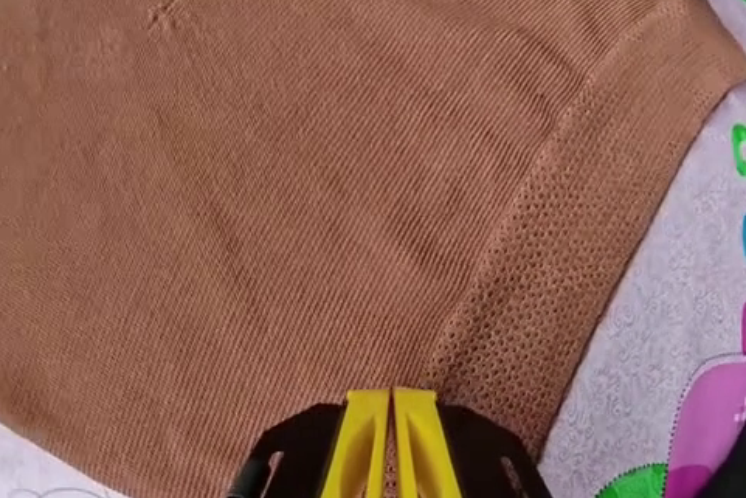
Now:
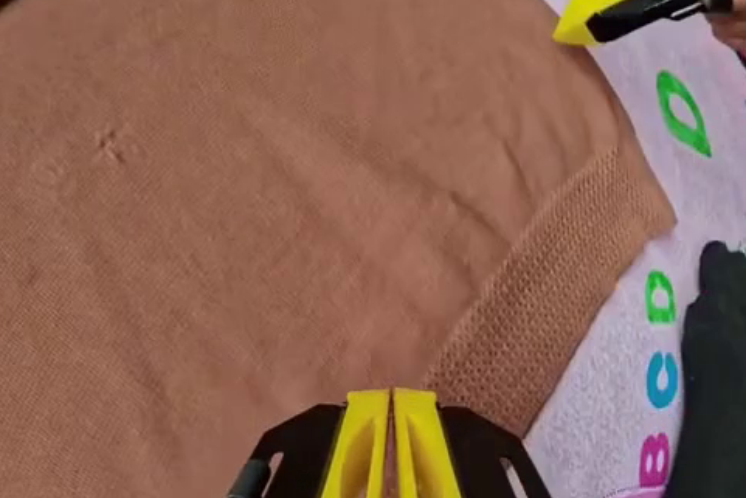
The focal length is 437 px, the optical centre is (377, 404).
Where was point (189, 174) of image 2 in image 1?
[246, 31]
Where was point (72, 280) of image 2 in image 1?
[137, 141]
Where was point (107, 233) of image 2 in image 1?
[169, 93]
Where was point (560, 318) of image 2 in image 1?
[646, 157]
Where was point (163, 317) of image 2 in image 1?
[231, 161]
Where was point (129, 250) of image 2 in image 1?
[192, 105]
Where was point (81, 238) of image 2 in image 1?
[143, 102]
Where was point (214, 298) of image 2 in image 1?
[282, 138]
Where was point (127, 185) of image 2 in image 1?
[185, 49]
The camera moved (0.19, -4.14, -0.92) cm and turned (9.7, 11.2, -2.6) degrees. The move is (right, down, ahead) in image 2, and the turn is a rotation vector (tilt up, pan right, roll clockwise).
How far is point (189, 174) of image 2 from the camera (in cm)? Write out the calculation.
In image 1: (246, 31)
Lens distortion: too large to triangulate
Estimated depth ≈ 17.2 cm
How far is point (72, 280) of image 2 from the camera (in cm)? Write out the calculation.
In image 1: (137, 141)
Lens distortion: too large to triangulate
Estimated depth ≈ 16.0 cm
